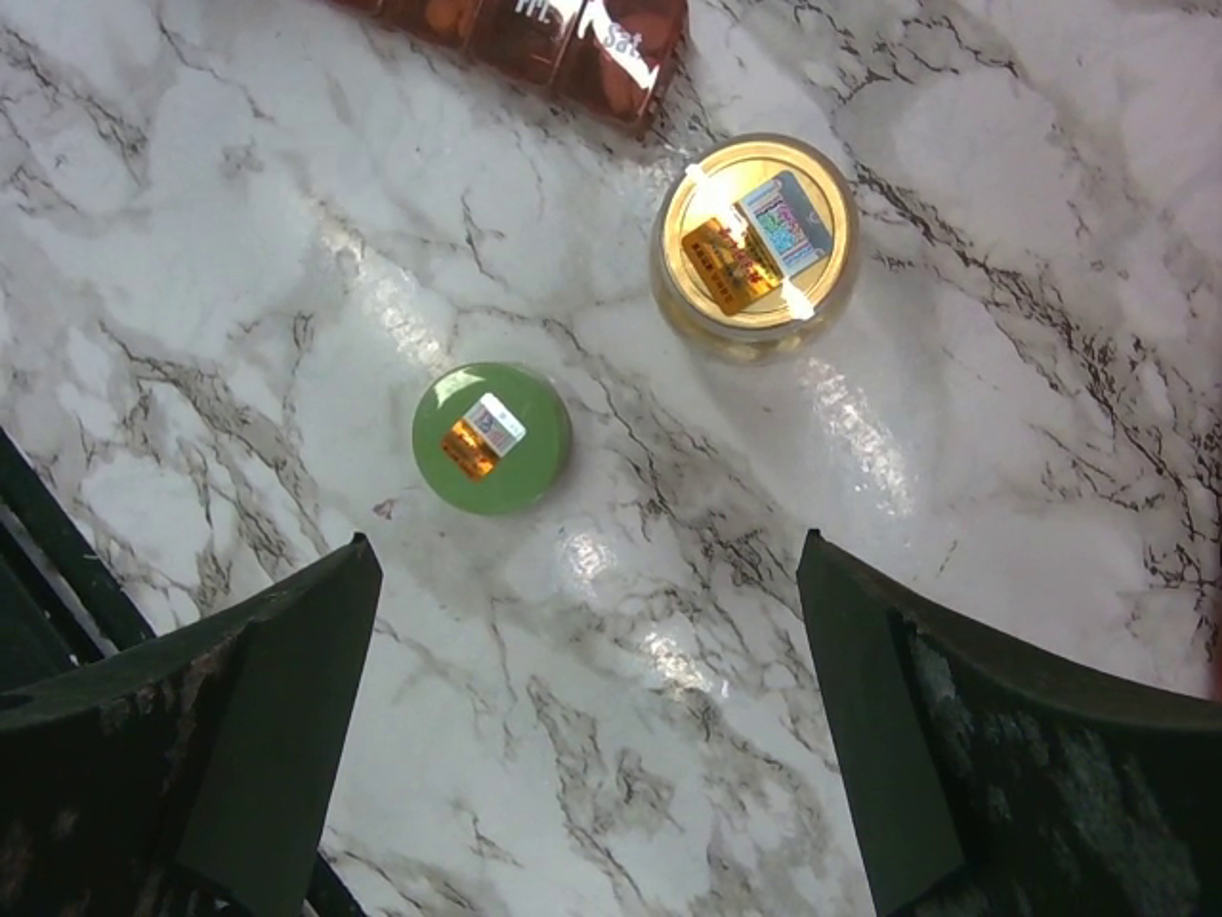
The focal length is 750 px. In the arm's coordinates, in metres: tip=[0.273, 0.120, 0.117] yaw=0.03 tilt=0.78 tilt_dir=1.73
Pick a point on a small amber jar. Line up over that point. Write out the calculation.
Small amber jar: pixel (753, 249)
Where the gripper would land: (639, 489)
Gap right in the picture ≈ 0.033 m
Gap up in the picture ≈ 0.060 m
Picture right, in the arm's axes = (cos(yaw), sin(yaw)) = (cos(0.03), sin(0.03)) = (1.000, 0.030)
Picture up, in the arm's axes = (-sin(yaw), cos(yaw)) = (-0.030, 1.000)
Move = gap right × picture right + gap up × picture up = 0.033 × (1.000, 0.030) + 0.060 × (-0.030, 1.000) = (0.031, 0.061) m
New position = tip + move = (0.273, 0.120) + (0.031, 0.061) = (0.304, 0.181) m
Length of the move = √(0.031² + 0.061²) = 0.068 m
Lined up before the move (within 0.02 m)? 0.068 ≥ 0.02, so no
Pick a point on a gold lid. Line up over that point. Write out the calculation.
Gold lid: pixel (749, 161)
Where the gripper would land: (639, 489)
Gap right in the picture ≈ 0.032 m
Gap up in the picture ≈ 0.077 m
Picture right, in the arm's axes = (cos(yaw), sin(yaw)) = (cos(0.03), sin(0.03)) = (1.000, 0.030)
Picture up, in the arm's axes = (-sin(yaw), cos(yaw)) = (-0.030, 1.000)
Move = gap right × picture right + gap up × picture up = 0.032 × (1.000, 0.030) + 0.077 × (-0.030, 1.000) = (0.030, 0.078) m
New position = tip + move = (0.273, 0.120) + (0.030, 0.078) = (0.303, 0.198) m
Length of the move = √(0.030² + 0.078²) = 0.084 m
Lined up before the move (within 0.02 m)? 0.084 ≥ 0.02, so no
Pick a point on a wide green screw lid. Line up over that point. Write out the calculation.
Wide green screw lid: pixel (489, 428)
Where the gripper would land: (639, 489)
Gap right in the picture ≈ -0.045 m
Gap up in the picture ≈ 0.021 m
Picture right, in the arm's axes = (cos(yaw), sin(yaw)) = (cos(0.03), sin(0.03)) = (1.000, 0.030)
Picture up, in the arm's axes = (-sin(yaw), cos(yaw)) = (-0.030, 1.000)
Move = gap right × picture right + gap up × picture up = -0.045 × (1.000, 0.030) + 0.021 × (-0.030, 1.000) = (-0.046, 0.020) m
New position = tip + move = (0.273, 0.120) + (-0.046, 0.020) = (0.227, 0.140) m
Length of the move = √((-0.046)² + 0.020²) = 0.050 m
Lined up before the move (within 0.02 m)? 0.050 ≥ 0.02, so no
